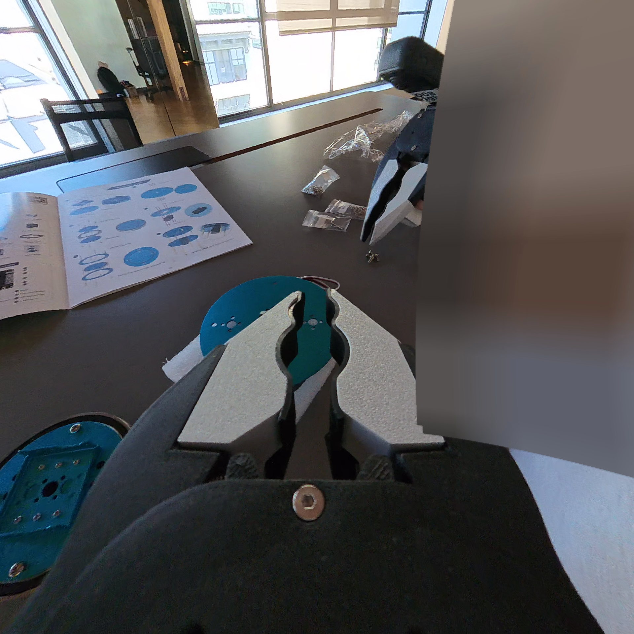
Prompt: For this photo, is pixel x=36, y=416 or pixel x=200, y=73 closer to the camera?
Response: Going with pixel x=36, y=416.

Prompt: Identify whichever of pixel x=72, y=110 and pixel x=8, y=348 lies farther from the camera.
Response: I think pixel x=72, y=110.

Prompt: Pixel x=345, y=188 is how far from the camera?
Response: 0.453 m from the camera.

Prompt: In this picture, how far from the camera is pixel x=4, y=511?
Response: I'd say 0.153 m.

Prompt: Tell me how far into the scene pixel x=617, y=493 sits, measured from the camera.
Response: It's roughly 0.145 m from the lens.

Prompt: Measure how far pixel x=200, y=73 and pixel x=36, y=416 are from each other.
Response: roughly 3.302 m

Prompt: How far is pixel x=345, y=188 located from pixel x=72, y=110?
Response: My estimate is 2.126 m.

